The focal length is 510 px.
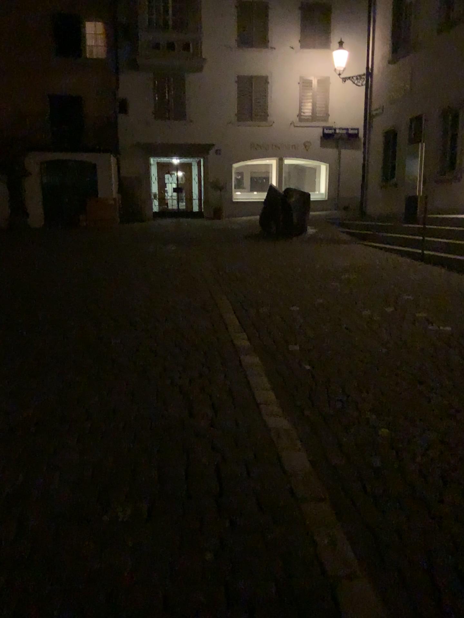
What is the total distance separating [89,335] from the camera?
438 centimetres

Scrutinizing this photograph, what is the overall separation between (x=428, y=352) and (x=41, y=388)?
281 centimetres

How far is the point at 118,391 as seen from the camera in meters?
3.27

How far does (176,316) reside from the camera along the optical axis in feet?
16.3

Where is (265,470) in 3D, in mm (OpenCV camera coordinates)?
(164, 793, 2410)

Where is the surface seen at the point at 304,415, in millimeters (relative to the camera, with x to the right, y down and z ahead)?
(429, 661, 2996)

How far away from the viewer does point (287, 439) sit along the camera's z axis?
2.70m

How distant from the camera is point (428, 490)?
2.27 metres

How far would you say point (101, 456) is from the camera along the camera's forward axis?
8.16 feet

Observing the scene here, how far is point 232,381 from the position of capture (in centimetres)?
348

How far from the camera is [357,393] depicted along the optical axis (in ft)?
10.7

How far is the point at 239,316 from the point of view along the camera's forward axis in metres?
4.98

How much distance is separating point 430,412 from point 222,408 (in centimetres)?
121

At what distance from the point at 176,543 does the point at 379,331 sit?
9.94 ft

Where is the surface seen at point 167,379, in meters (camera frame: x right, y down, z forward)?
(-0.44, 0.52, 3.49)

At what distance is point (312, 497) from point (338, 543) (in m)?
0.32
